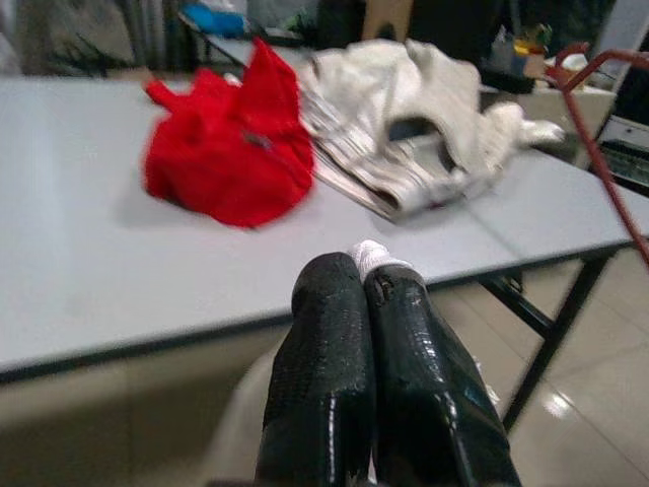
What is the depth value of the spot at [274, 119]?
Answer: 50.5 cm
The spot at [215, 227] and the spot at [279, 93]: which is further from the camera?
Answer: the spot at [279, 93]
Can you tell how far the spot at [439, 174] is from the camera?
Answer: 42.9 cm
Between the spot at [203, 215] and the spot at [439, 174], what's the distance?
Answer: 24.3 cm
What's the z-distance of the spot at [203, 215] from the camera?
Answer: 37.9 cm
